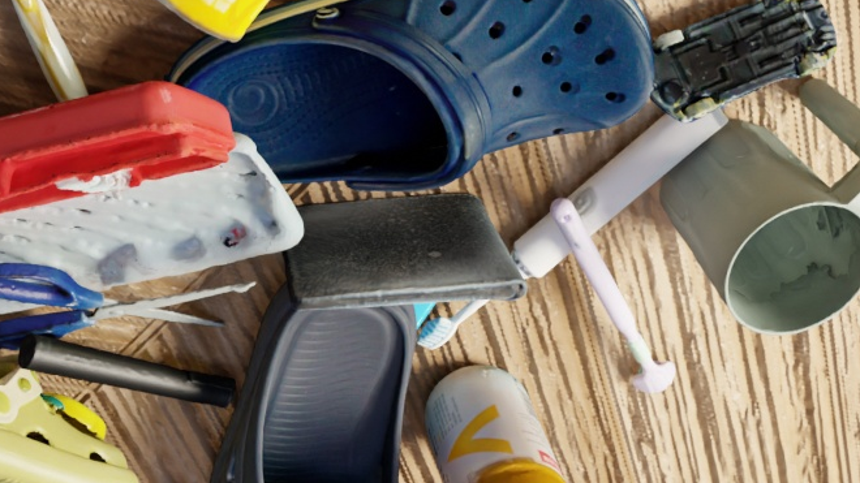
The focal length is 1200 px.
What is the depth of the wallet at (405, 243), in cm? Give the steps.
Opposite edges: (285, 255), (506, 245)
True size ≈ 11.8 cm
Size in the image = √((506 − 285)² + (255 − 245)²) = 221 px
Depth = focal length × true size ÷ size in the image = 1200 × 11.8 ÷ 221 = 64.1 cm
